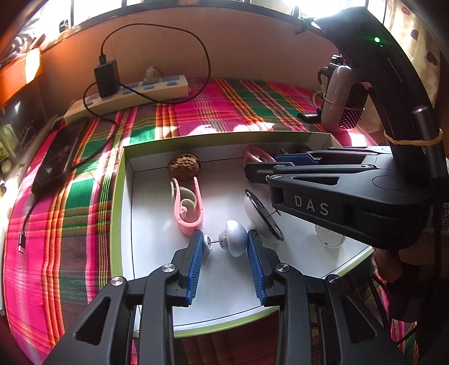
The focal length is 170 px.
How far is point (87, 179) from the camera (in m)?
0.149
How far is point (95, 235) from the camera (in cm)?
11.7
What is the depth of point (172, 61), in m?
0.299
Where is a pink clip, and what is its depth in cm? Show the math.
Pixel: (181, 205)
Edges: (173, 208), (202, 203)
Span in pixels = √((202 - 173)² + (208 - 203)²) = 29 px
Actual span ≈ 2.1 cm
Depth = focal length · actual span / span in pixels = 170 · 2.1 / 29 = 12.3 cm
